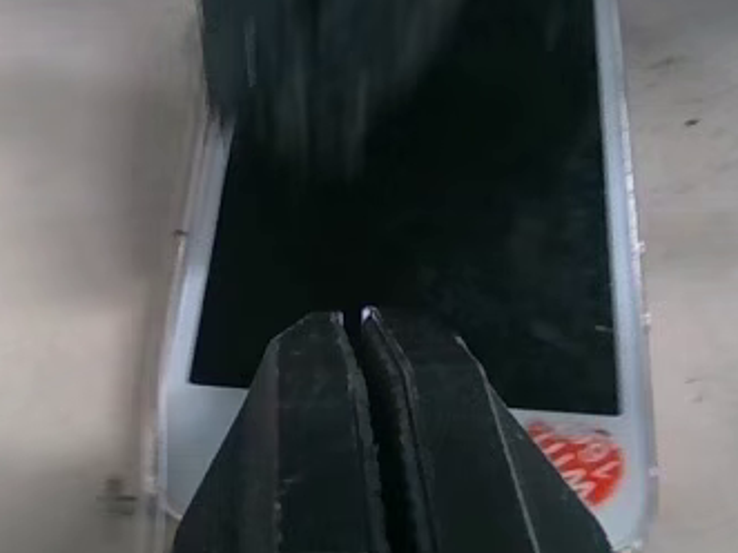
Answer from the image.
Checking pixel <612, 518> against pixel <596, 197>, the farther from the camera turns out to be pixel <596, 197>.
The camera is separated from pixel <224, 507> by six centimetres.
Measured in 3D, the distance from pixel <612, 518> to pixel <217, 531> is five centimetres.
Along the camera's viewing axis, pixel <531, 386> is eleven centimetres out.
